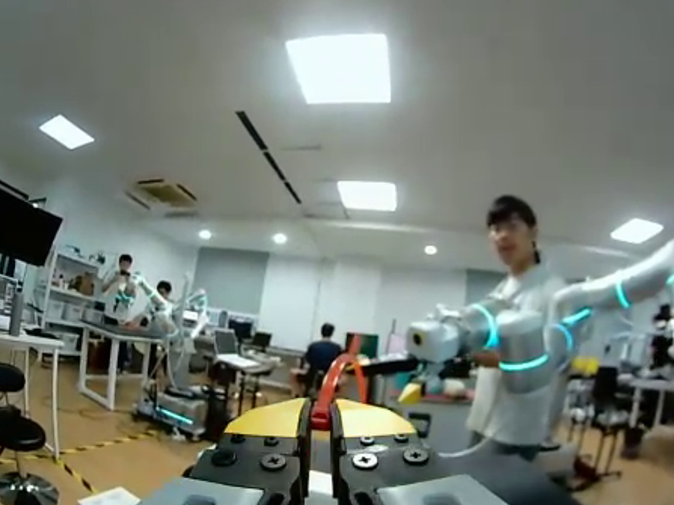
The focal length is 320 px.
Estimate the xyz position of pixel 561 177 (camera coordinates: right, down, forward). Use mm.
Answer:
(2177, -748, 2478)

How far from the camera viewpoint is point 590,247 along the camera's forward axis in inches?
146.69

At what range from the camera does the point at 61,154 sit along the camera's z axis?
108.25 inches

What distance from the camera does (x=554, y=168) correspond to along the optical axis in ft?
7.854

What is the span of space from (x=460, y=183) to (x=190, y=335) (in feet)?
10.052

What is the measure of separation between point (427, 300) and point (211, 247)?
3.806 m

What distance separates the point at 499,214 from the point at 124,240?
5.241m

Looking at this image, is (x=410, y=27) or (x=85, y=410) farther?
(x=85, y=410)

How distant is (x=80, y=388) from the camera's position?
87.42 inches

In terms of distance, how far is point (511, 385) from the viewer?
535mm

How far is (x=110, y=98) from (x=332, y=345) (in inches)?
152.02

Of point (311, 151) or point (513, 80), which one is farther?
point (311, 151)

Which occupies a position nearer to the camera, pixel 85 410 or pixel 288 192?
pixel 85 410

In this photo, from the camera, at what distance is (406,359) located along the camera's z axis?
1.885 ft

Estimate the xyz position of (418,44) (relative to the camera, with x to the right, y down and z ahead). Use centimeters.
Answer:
(48.0, -120.9, 152.7)

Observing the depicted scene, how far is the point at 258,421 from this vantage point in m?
0.084

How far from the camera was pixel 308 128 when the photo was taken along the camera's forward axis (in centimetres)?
247.5

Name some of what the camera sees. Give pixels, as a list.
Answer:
- thin red tape (321,403)
